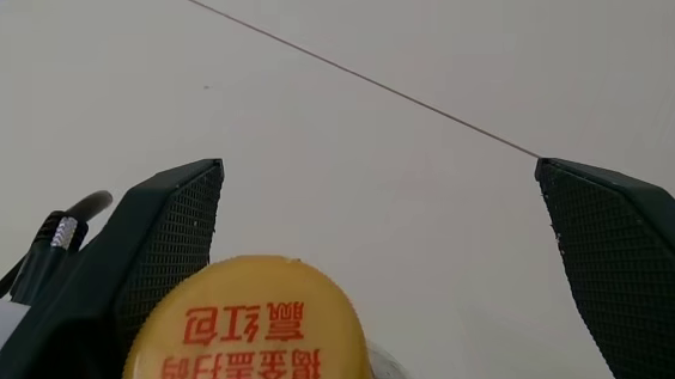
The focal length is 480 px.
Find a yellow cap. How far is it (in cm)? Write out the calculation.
Pixel: (247, 344)
Opposite edges: (138, 335), (364, 335)
Size in pixels = 364 - 138 = 226 px
Actual size ≈ 2.9 cm
Depth = focal length · actual size / size in pixels = 480 · 2.9 / 226 = 6.2 cm
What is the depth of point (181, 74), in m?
0.375
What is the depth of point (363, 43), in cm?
39.2
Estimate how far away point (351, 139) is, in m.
0.308
